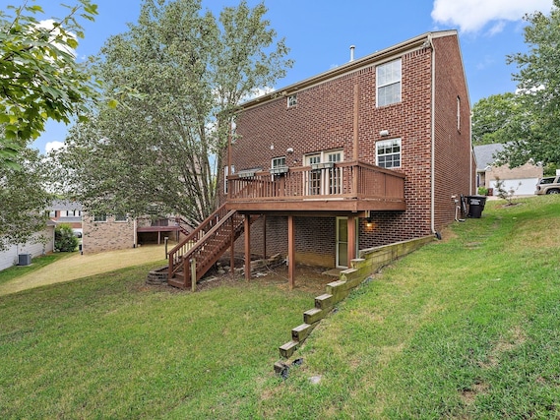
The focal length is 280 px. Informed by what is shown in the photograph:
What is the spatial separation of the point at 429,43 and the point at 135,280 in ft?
42.4

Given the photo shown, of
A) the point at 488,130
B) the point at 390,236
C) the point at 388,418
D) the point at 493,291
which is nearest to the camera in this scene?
the point at 388,418

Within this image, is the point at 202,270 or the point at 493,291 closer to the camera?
the point at 493,291

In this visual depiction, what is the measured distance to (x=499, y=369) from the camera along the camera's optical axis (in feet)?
9.68

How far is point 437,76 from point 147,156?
10.1 meters

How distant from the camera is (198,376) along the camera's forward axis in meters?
4.24

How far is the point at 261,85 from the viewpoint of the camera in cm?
1141

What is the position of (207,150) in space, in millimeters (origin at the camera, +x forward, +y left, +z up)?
(10655, 2810, 2315)

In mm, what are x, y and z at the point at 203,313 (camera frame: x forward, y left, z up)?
(6670, 1854, -2489)

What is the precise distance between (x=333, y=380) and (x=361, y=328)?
119 cm

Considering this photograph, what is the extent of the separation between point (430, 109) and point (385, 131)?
141 cm

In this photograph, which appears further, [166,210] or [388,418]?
[166,210]

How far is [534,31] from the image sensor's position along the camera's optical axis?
36.9 feet

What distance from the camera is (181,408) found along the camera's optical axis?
354cm

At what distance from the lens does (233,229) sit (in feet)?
34.6

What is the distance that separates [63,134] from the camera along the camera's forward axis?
9.32 meters

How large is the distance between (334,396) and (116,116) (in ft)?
31.4

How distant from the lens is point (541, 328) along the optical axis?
3.32 metres

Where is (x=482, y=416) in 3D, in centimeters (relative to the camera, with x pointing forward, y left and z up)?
(254, -182, -185)

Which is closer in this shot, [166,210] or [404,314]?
[404,314]

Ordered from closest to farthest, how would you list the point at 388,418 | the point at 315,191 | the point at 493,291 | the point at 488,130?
the point at 388,418, the point at 493,291, the point at 315,191, the point at 488,130

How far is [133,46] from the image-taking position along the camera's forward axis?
9.70 meters

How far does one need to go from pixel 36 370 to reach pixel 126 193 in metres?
6.11
